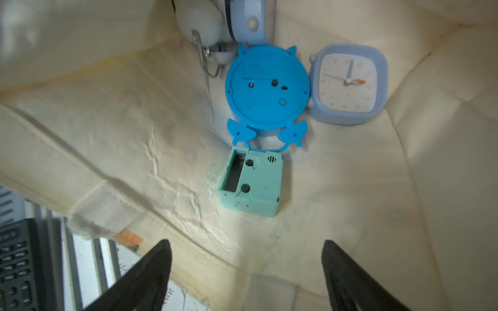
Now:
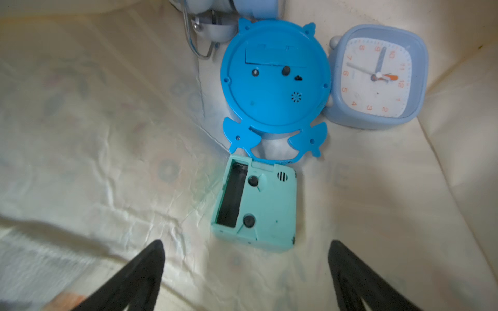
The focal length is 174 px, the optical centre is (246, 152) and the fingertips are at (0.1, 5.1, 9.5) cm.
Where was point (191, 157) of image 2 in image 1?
[205, 149]
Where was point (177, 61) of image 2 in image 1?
[193, 81]
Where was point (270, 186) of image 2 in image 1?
[262, 165]
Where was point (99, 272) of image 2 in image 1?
[146, 220]
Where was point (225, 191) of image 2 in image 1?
[229, 171]
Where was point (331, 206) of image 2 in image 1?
[314, 183]
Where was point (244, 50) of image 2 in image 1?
[243, 69]
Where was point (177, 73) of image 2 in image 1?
[193, 90]
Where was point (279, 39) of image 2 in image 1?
[269, 59]
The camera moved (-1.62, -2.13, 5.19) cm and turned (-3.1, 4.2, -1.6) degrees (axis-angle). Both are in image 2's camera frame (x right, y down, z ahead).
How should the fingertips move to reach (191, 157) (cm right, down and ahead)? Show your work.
Same point in image 1: (205, 149)
Lens distortion: small
Corrected for the turn = (205, 149) rotated by (3.1, -4.2, 1.6) degrees = (191, 138)
Disparity in y = 138 − 157 = -19 px
Pixels from centre = 138 − 152 = -14 px
Depth = (focal length × move down − pixels from centre × move ahead) / disparity = (174 × (-2.13) − (-14) × 5.19) / (-19) = (-370.62 − (-72.66)) / (-19) = -297.96 / (-19) = 15.7 cm
Right of the camera = (x − centre x) × depth / focal length = (191 − 246) × 15.7 / 174 = -5.0 cm
Down from the camera = (y − centre y) × depth / focal length = (157 − 152) × 15.7 / 174 = 0.5 cm
From the fingertips = (right, down, depth) − fingertips = (-5.0, 0.5, 15.7) − (0.1, 5.1, 9.5) = (-5.1, -4.6, 6.2) cm
Between the fingers? no
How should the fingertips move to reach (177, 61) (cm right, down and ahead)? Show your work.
Same point in image 1: (193, 81)
Lens distortion: small
Corrected for the turn = (193, 81) rotated by (3.1, -4.2, 1.6) degrees = (179, 66)
Disparity in y = 66 − 61 = 5 px, too small to triangulate
Depth by eye ≈ 19.4 cm
Right of the camera ≈ -7.7 cm
Down from the camera ≈ -9.5 cm
From the fingertips = (right, down, depth) − fingertips = (-7.7, -9.5, 19.4) − (0.1, 5.1, 9.5) = (-7.8, -14.6, 9.9) cm
Between the fingers? no
